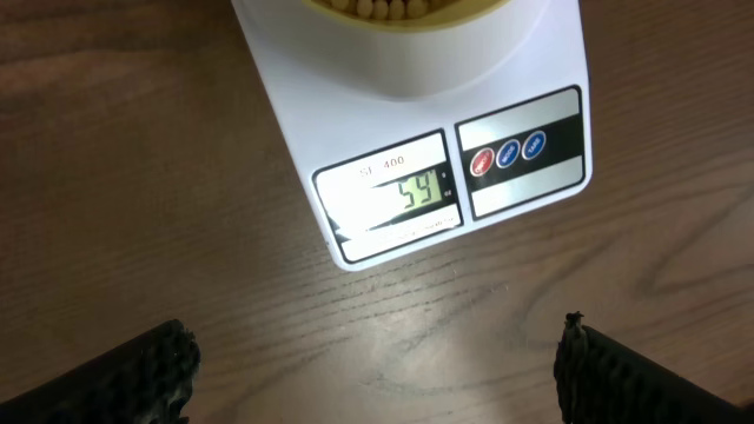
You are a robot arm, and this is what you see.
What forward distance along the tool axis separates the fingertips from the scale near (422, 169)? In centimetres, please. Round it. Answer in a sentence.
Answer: Depth-wise, along the approach, the scale near (422, 169) lies in front of the fingers by 11 centimetres.
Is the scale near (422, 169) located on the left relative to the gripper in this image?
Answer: no
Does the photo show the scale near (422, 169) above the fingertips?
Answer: Yes.
